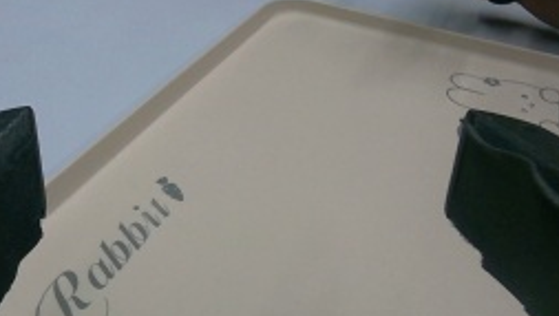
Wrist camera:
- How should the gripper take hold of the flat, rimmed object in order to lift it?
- It should grasp the raised rim firmly and keep the object level while lifting.
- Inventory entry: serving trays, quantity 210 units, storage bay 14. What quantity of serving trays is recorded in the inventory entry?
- 210 units
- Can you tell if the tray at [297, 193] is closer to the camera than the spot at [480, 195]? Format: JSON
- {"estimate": false}
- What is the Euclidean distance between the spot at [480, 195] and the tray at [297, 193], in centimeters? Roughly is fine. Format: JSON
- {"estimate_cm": 17}
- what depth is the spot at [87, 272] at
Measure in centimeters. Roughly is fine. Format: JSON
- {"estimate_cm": 20}
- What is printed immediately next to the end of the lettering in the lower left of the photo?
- A small carrot-like motif
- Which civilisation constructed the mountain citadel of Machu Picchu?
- The Inca civilisation constructed Machu Picchu.
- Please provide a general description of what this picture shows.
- The picture shows a cream-coloured tray with a raised rim, decorated with dark lettering and a line drawing of an animal face, seen between two dark gripper fingers on a pale surface.
